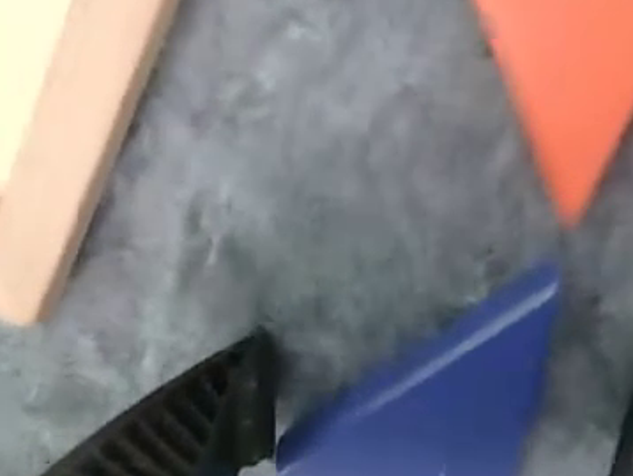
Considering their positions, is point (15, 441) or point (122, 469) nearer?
point (122, 469)

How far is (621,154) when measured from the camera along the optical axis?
0.103 m

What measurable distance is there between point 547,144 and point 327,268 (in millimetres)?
34

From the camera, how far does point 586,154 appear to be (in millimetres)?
95

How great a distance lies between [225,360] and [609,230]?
5.5 cm

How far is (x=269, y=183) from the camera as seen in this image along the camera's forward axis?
108 mm

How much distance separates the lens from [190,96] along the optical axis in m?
0.104

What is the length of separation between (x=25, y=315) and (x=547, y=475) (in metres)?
0.079

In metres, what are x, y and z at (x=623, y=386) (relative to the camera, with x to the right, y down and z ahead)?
(0.044, 0.021, 0.115)

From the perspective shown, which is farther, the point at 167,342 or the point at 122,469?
the point at 167,342

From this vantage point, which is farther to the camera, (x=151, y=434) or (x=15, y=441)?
(x=15, y=441)

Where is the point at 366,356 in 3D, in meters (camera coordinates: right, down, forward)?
(0.007, 0.017, 0.116)

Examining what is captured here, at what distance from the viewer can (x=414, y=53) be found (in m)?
0.100

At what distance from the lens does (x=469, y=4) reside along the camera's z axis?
0.098 metres

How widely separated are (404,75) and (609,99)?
0.082ft

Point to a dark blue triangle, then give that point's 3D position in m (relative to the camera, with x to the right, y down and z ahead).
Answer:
(437,469), at (0.017, 0.032, 0.111)

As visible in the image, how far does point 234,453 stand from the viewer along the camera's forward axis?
112 millimetres

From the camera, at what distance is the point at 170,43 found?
10.2 cm
